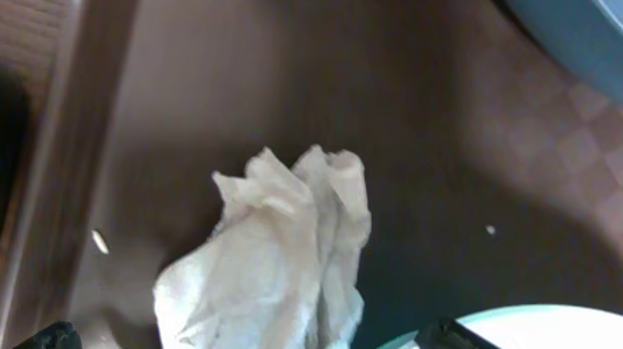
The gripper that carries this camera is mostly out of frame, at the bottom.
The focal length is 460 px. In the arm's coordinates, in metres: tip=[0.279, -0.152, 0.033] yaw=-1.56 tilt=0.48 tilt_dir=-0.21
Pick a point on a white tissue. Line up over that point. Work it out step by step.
White tissue: pixel (260, 305)
Where the gripper would land: (233, 310)
Error right in the image ~ 0.007 m
Error up in the image ~ 0.002 m
Image right, in the arm's axes = (cos(yaw), sin(yaw)) = (cos(-1.56), sin(-1.56)) = (0.011, -1.000)
Image up, in the arm's axes = (-sin(yaw), cos(yaw)) = (1.000, 0.011)
Move = error right * image right + error up * image up = 0.007 * (0.011, -1.000) + 0.002 * (1.000, 0.011) = (0.002, -0.007) m
Target = tip + move = (0.279, -0.152) + (0.002, -0.007) = (0.281, -0.159) m
Length of the move = sqrt(0.002**2 + (-0.007)**2) = 0.007 m
Lined up already (within 0.02 m)? 0.007 < 0.02, so yes
